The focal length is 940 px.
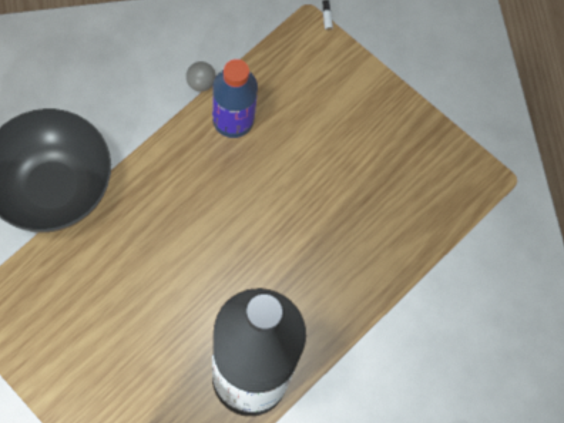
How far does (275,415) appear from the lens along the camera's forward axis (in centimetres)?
109.2

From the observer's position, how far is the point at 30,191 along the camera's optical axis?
3.816 ft

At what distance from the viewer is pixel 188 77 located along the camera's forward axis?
120.8 cm

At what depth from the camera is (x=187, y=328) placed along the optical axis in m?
1.12

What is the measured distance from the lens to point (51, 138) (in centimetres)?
117.7

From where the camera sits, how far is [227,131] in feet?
3.93

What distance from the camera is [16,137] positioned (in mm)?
1159

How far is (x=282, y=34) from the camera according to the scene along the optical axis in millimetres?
1274

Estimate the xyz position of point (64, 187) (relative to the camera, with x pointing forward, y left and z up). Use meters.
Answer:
(1.169, 0.276, 0.031)

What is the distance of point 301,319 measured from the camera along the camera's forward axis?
0.89 metres
